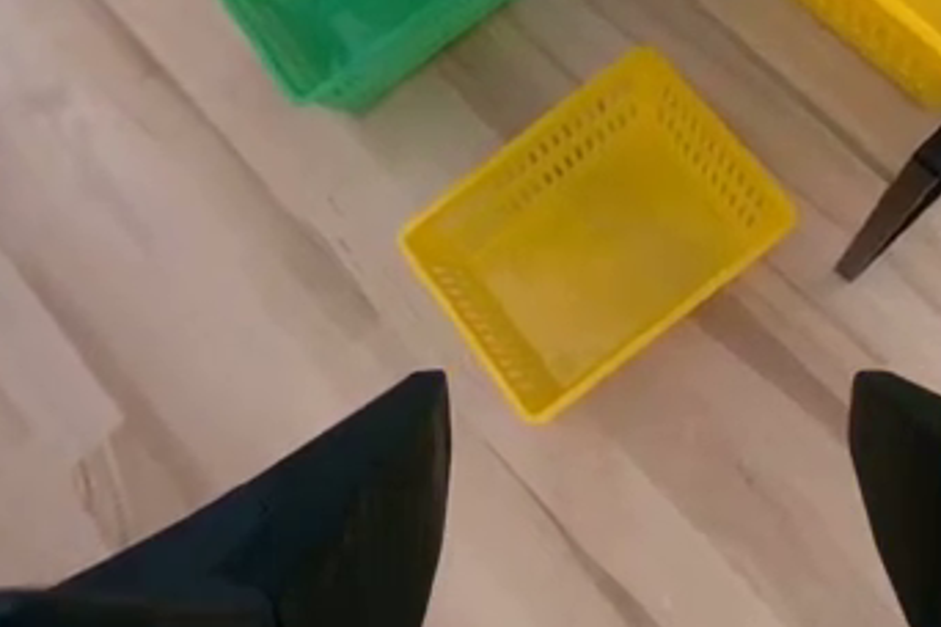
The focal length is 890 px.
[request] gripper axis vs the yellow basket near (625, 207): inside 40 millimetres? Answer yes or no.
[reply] No
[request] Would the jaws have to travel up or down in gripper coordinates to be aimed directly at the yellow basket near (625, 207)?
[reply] Down
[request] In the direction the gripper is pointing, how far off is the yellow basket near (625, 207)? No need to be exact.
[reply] 14 inches
